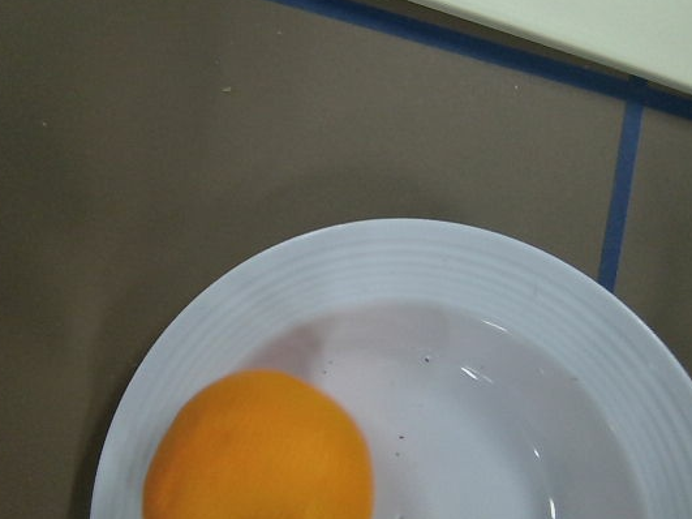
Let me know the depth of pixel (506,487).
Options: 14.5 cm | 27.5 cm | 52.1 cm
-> 27.5 cm
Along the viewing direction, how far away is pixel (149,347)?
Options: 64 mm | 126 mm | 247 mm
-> 247 mm
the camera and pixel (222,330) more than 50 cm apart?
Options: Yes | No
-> No
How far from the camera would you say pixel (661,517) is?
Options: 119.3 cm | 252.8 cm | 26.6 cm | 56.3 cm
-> 26.6 cm
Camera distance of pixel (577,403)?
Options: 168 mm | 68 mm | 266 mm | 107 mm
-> 266 mm
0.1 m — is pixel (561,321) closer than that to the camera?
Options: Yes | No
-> No
